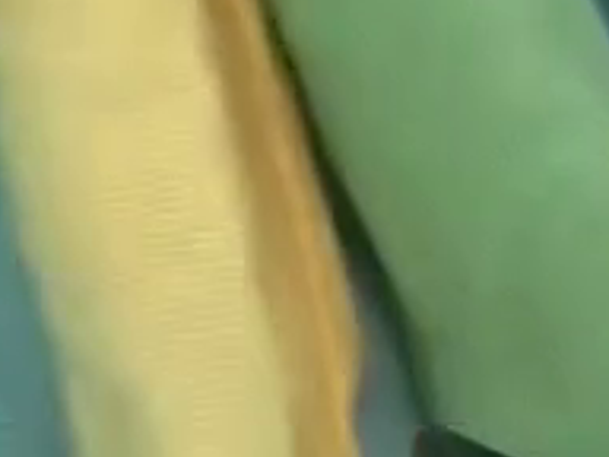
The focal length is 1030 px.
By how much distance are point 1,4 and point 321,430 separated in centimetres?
10.4

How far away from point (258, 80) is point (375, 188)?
32mm

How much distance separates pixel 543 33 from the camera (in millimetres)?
208

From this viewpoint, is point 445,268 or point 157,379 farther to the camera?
point 445,268

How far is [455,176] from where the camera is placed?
20.5 centimetres

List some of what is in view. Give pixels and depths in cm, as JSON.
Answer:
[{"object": "rolled yellow towel", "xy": [160, 192], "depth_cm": 19.2}, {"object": "rolled light green towel", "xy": [471, 93], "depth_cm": 20.4}]

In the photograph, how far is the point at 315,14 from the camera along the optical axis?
0.21 meters

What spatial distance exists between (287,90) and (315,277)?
40 mm

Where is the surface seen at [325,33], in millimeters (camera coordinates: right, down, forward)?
(3, -39, 213)

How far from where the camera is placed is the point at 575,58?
0.687 feet

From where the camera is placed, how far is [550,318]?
0.655ft

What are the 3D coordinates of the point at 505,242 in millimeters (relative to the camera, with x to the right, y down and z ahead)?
(36, 3, 202)

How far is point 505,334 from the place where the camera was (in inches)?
8.04

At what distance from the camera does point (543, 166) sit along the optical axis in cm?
20.1

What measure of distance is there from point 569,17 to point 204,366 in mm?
97

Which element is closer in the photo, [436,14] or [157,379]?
[157,379]

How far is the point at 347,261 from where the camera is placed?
0.24 m
